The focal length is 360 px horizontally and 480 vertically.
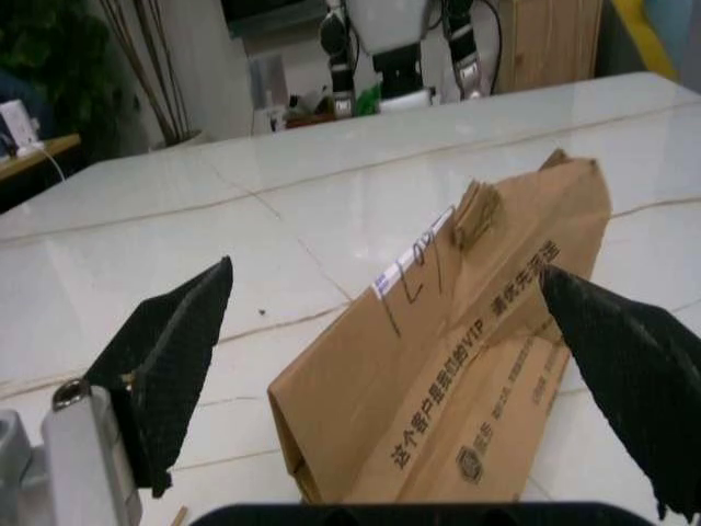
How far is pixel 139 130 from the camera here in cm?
274.8

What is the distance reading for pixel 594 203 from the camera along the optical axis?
201mm

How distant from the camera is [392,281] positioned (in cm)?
19.0

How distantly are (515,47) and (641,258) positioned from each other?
1.778 meters

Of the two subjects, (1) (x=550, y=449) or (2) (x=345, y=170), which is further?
(2) (x=345, y=170)

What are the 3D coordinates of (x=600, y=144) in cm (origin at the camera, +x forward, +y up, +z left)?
(44.4, 11.5, -31.8)

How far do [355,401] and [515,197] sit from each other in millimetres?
132

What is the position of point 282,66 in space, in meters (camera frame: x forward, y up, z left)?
(1.836, 0.777, 0.344)

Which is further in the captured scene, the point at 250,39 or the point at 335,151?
the point at 250,39

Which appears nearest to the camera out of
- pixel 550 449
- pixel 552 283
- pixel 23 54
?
pixel 552 283

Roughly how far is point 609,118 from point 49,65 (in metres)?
2.832

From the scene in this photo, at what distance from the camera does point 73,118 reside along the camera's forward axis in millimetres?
2265

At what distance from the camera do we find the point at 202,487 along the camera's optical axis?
0.698ft

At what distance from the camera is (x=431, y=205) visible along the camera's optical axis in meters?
0.413

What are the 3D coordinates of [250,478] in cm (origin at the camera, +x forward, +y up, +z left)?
(21.2, -9.6, 5.9)

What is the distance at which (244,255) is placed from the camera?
41.3 centimetres

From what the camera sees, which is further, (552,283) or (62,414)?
(552,283)

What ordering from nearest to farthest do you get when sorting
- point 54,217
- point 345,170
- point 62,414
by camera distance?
point 62,414 → point 345,170 → point 54,217

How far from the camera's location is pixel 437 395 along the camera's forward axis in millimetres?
189

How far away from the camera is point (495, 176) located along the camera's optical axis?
1.417ft

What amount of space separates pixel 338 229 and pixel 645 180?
32.3 cm

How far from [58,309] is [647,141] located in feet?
2.341

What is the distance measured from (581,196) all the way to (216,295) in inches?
7.83
